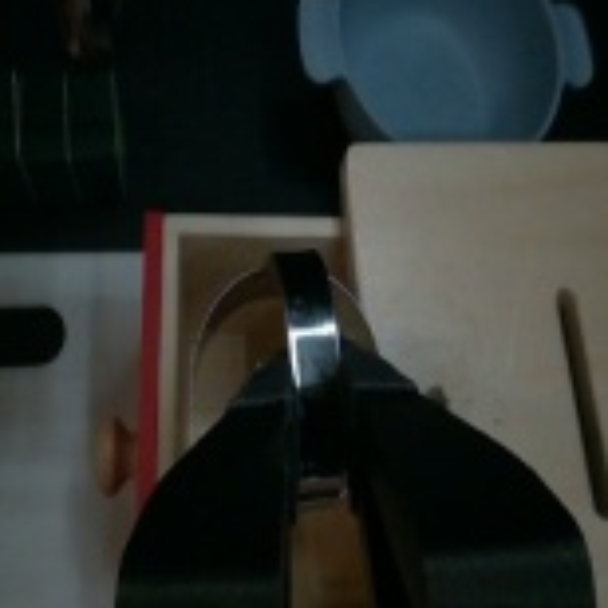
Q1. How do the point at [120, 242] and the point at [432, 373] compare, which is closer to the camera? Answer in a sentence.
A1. The nearer one is the point at [432, 373].

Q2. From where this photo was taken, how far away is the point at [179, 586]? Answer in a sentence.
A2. That's 7.1cm.

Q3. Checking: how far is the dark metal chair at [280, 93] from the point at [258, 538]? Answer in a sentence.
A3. I'd need a view that shows the dark metal chair, and this one doesn't.

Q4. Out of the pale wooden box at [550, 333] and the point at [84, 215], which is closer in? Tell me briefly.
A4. the pale wooden box at [550, 333]

